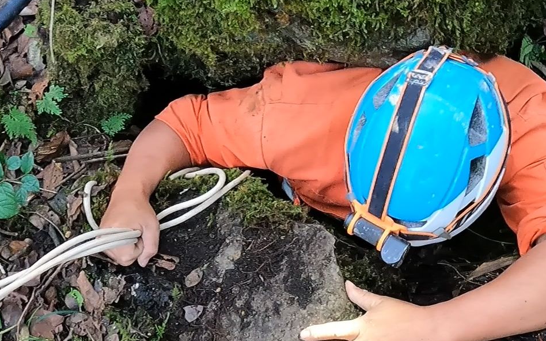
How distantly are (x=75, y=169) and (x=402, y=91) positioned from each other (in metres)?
1.21

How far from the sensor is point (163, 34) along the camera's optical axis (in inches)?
99.5

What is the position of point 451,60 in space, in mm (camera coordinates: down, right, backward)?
(-346, 562, -2088)

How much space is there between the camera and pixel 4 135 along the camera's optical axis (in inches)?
94.1

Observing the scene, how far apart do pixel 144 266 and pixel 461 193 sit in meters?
1.04

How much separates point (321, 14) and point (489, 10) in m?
0.61

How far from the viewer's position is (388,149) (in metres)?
1.96

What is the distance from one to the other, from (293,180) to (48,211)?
88 centimetres

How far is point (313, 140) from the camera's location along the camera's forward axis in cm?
236

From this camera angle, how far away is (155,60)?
8.63 ft

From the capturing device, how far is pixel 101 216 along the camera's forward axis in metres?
2.29

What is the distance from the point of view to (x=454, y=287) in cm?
255

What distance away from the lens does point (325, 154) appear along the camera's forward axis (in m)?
2.38

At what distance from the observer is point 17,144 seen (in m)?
2.39

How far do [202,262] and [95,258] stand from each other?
350 millimetres

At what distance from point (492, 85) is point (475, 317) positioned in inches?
28.7

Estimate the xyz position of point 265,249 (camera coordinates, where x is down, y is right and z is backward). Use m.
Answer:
(0.26, -0.03, -2.21)

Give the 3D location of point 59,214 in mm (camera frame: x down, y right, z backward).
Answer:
(152, -740, -2314)
